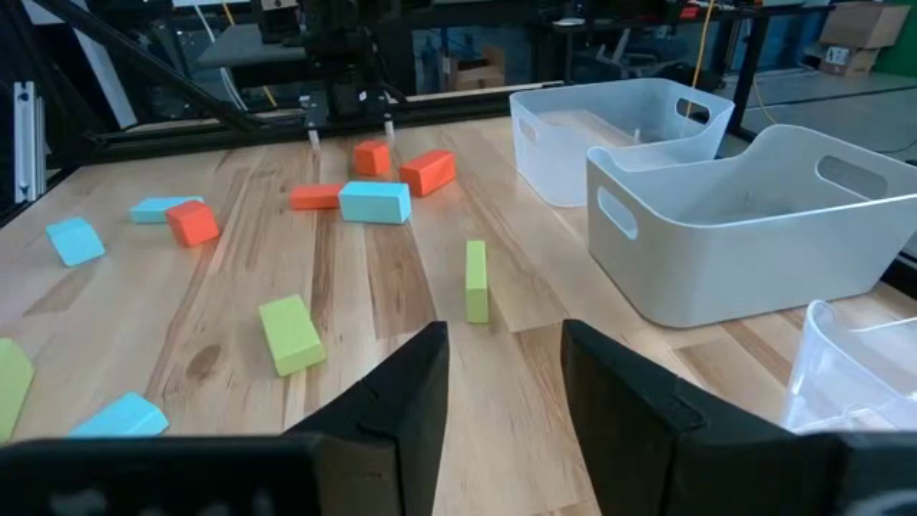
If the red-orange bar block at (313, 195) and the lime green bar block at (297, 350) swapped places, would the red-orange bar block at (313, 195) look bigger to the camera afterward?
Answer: yes
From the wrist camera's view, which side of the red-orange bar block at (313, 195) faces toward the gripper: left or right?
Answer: right
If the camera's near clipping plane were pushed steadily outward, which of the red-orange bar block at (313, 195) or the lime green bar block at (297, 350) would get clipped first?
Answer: the lime green bar block
